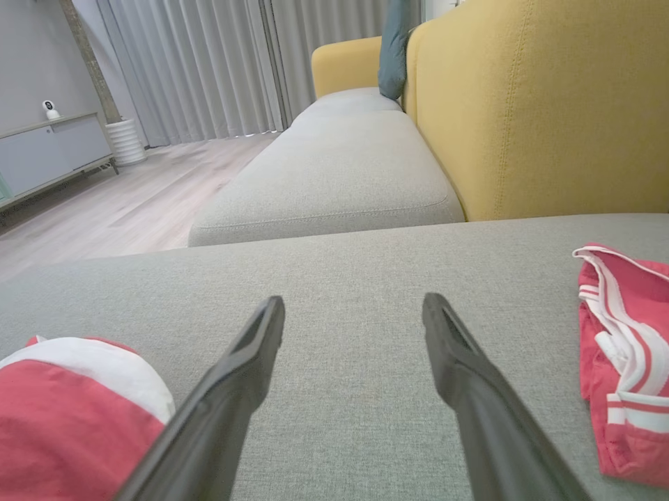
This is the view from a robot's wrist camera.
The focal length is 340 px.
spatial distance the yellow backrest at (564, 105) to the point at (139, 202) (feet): 7.4
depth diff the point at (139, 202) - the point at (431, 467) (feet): 6.4
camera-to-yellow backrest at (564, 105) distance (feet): 1.6
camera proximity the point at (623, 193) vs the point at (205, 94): point at (623, 193)
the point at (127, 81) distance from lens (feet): 12.2
